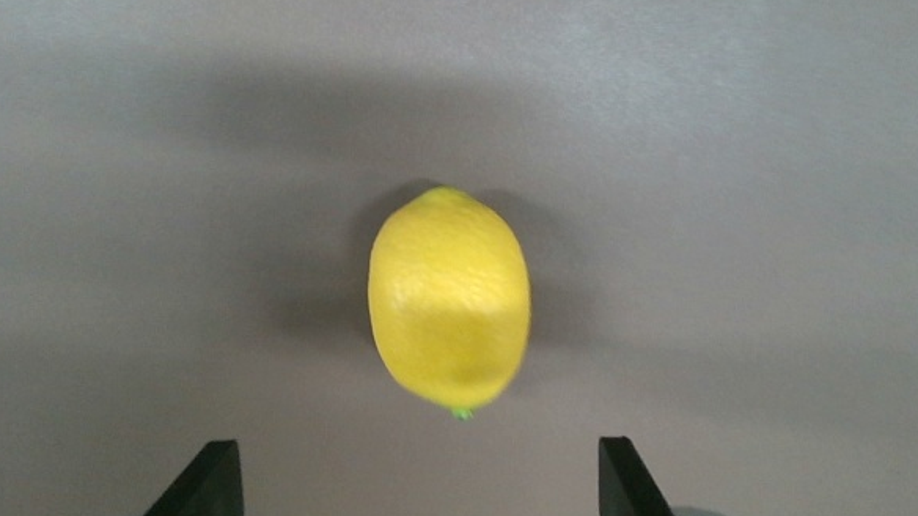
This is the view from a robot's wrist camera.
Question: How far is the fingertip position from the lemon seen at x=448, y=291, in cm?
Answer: 6.2 cm

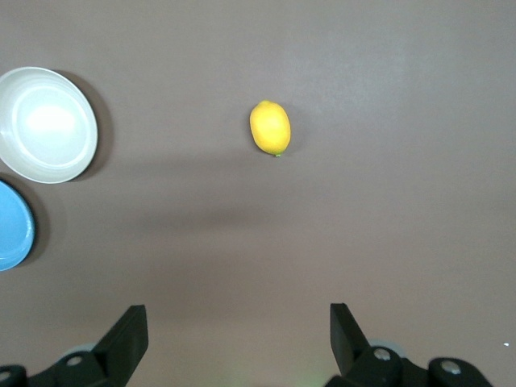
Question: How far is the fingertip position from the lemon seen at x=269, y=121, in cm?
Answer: 36.0 cm

